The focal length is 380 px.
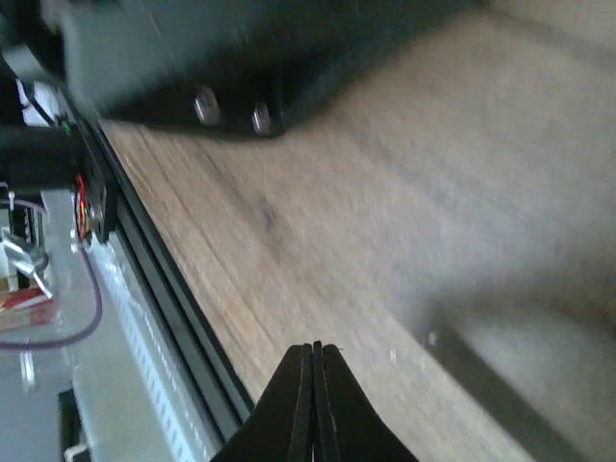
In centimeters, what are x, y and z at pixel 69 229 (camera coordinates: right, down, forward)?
(-32.5, -0.2, 51.1)

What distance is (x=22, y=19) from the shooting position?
85mm

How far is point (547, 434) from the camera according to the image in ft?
0.272

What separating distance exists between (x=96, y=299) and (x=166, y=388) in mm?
153

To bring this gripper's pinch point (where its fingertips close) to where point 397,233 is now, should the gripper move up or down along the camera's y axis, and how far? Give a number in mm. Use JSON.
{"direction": "up", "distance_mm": 34}

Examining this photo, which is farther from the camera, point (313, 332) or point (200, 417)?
point (200, 417)

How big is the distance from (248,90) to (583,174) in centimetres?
8.2

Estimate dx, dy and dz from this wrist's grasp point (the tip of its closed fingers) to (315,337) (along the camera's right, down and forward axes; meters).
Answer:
(0.002, 0.005, 0.045)

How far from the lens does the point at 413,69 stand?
9.8cm

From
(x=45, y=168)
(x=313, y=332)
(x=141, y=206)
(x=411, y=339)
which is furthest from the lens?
(x=45, y=168)

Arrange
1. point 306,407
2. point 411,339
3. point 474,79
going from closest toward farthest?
point 306,407, point 474,79, point 411,339

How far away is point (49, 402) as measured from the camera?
0.635 metres

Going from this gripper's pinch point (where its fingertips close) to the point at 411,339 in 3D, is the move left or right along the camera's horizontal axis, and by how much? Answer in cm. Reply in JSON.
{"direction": "right", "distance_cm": 2.9}

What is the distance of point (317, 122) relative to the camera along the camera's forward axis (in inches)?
5.01

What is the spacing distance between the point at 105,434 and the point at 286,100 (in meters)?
0.549

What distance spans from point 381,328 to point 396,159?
0.051 metres

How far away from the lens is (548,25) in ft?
0.244

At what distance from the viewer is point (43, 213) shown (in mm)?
679

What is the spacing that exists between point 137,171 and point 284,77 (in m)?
0.205

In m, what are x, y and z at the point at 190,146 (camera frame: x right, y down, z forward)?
(-0.063, -0.046, 0.203)

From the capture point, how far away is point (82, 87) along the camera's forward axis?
0.234 ft

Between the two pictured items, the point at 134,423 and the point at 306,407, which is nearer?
the point at 306,407

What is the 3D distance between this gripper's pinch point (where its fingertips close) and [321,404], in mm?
30

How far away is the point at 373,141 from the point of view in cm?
11.0

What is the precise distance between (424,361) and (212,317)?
5.19 inches

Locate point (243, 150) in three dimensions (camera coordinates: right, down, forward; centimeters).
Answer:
(-2.8, -3.5, 16.4)

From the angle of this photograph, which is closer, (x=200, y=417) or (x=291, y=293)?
(x=291, y=293)
